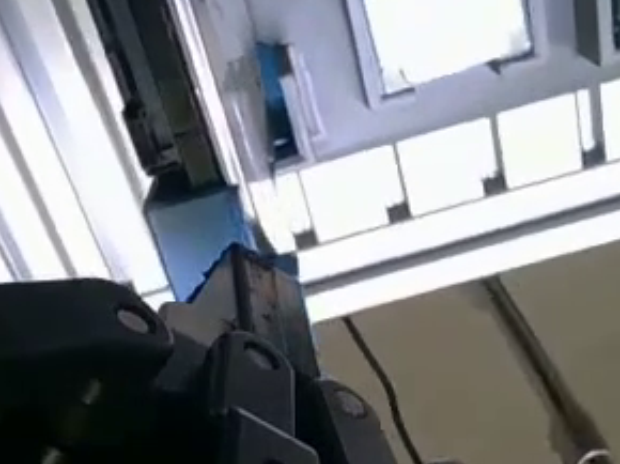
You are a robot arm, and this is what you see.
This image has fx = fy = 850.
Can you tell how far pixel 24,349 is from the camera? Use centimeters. 9.2
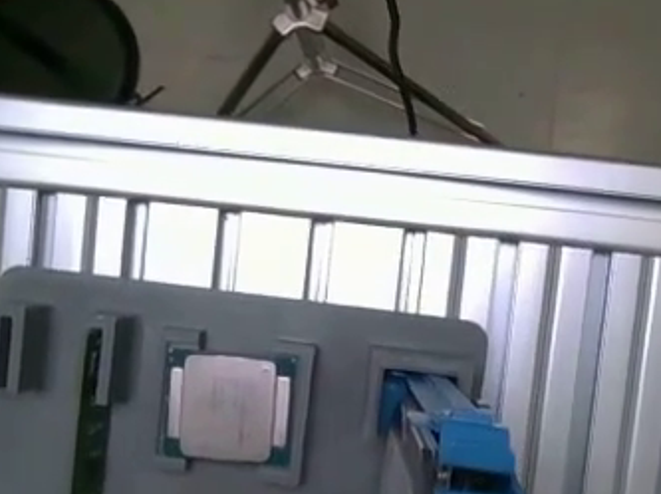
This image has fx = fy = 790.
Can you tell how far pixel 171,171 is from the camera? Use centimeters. 34.4
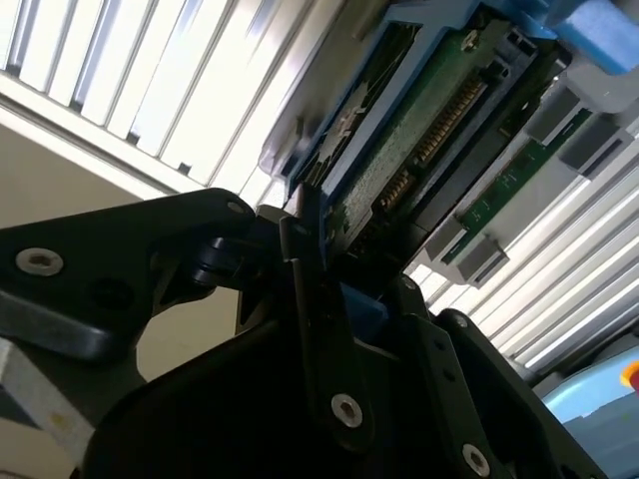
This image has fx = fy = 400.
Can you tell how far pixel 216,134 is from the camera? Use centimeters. 28.9
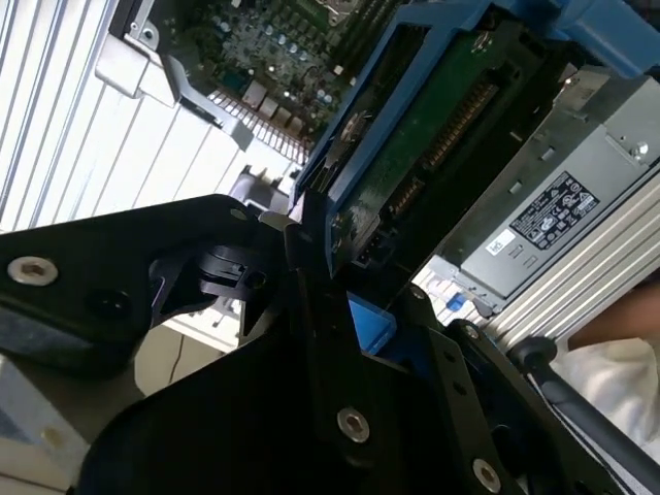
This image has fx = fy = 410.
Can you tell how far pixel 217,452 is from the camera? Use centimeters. 6.0
